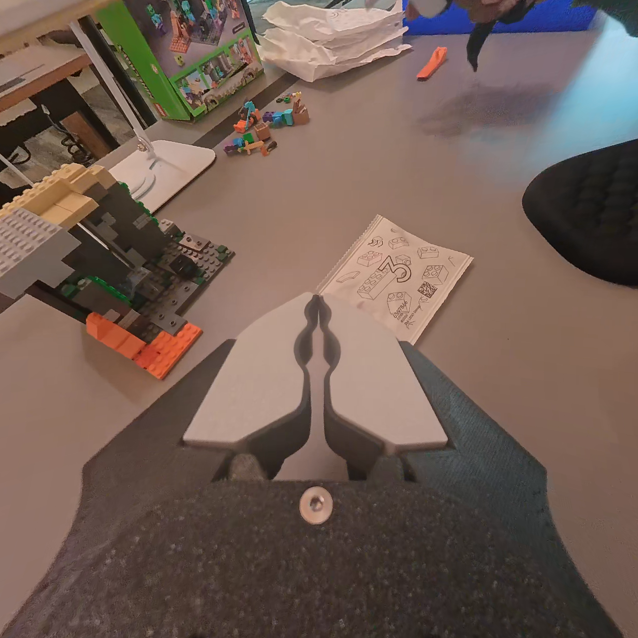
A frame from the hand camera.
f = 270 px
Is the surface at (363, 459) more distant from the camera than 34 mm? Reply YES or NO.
YES.
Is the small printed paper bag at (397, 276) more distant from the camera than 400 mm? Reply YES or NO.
NO.
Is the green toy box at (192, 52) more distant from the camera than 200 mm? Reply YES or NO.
YES.
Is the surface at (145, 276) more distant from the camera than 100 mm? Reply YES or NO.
YES.
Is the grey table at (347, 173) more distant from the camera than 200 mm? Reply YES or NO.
YES.
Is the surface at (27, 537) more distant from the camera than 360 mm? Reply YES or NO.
NO.
